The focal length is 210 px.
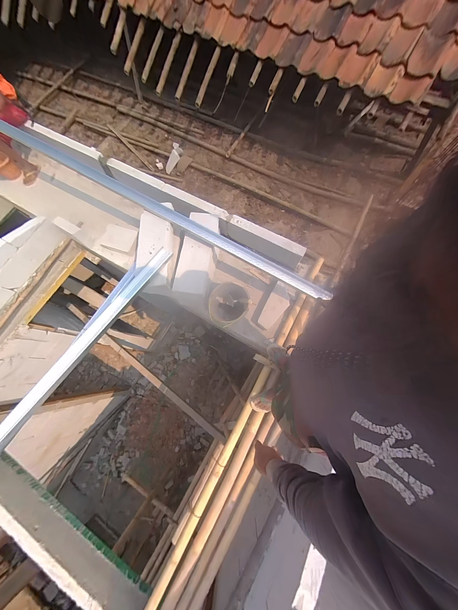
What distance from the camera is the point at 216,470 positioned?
1269 mm

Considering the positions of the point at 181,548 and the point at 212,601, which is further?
the point at 212,601

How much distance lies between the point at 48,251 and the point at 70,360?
1.256m

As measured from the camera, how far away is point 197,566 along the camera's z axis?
3.803ft

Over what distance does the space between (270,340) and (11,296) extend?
6.959ft

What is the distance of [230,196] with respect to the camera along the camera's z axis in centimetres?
265.5

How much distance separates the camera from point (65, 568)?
122.9 centimetres

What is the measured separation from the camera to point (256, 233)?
1.534m

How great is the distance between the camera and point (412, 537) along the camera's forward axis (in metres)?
0.146

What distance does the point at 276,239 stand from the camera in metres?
1.510

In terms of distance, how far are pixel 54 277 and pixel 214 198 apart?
192.8 cm

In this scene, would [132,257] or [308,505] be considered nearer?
[308,505]

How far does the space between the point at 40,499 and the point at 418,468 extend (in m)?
2.300

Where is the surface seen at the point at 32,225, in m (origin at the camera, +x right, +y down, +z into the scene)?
(-1.457, -0.587, 1.558)

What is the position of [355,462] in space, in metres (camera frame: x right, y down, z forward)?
(0.125, 0.155, 0.207)

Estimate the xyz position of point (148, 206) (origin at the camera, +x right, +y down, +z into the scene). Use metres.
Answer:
(-0.524, -0.640, 1.368)

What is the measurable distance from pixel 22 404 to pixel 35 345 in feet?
5.243

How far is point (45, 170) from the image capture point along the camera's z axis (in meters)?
2.023

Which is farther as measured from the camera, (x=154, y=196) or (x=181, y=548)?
(x=154, y=196)

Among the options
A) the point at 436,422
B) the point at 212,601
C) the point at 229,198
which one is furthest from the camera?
the point at 229,198

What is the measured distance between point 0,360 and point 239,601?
2.518 meters

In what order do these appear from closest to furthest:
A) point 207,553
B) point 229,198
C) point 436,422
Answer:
point 436,422 < point 207,553 < point 229,198

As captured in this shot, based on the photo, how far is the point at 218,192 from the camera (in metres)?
2.641
